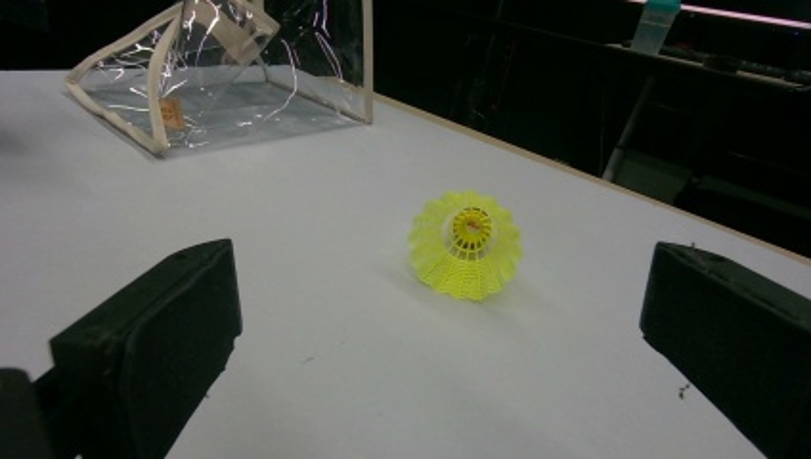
Seen from the camera, which direction should I sweep my arm to get from the small brown tag at [171, 102] over to the yellow shuttlecock: right or left?
Answer: right
Would pulling the yellow shuttlecock toward the small brown tag at [171, 102] mean dragging it to the left in the image?
Answer: yes
